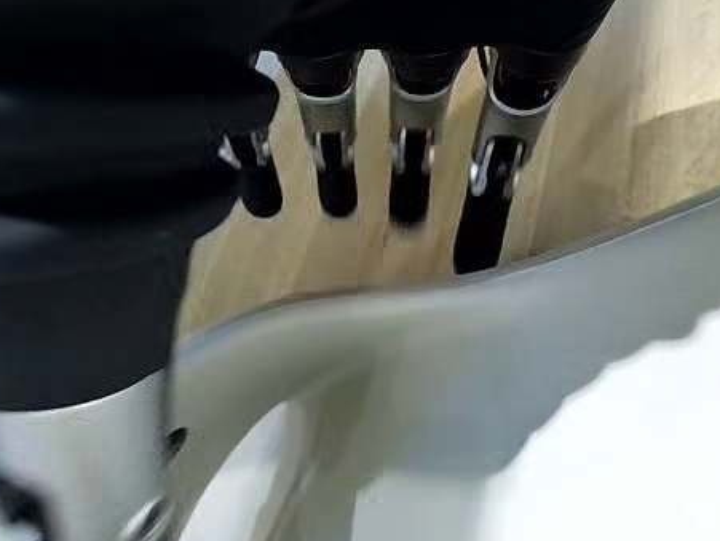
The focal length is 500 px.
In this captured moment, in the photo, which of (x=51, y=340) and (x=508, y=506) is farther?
(x=508, y=506)

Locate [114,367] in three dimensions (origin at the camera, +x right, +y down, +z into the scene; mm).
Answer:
(-34, 14, 71)

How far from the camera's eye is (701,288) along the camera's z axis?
15.2 cm

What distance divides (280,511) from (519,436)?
0.082 meters

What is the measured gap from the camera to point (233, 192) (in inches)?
2.75

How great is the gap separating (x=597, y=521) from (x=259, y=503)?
0.339ft

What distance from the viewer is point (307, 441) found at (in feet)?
0.573

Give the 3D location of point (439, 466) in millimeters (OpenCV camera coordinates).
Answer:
(24, 60, 149)

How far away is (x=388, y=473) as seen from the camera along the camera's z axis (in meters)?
0.159

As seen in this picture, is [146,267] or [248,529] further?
[248,529]

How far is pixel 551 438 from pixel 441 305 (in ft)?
0.171

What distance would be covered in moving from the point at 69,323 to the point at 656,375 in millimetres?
149

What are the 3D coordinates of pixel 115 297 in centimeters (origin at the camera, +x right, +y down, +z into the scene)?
(-3.1, 0.4, 6.6)

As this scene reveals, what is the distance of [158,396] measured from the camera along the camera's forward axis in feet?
0.263

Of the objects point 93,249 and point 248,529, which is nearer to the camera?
point 93,249

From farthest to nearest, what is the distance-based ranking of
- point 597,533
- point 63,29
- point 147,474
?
point 597,533 > point 147,474 > point 63,29

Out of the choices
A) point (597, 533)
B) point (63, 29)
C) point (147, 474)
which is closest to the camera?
point (63, 29)

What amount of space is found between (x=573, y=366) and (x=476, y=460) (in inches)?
1.60

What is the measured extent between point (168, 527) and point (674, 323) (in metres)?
0.146

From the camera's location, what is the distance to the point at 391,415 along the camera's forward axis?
165 millimetres

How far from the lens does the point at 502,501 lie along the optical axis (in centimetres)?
13.9

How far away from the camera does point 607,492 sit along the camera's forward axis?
13.4cm

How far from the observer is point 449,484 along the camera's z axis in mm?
146
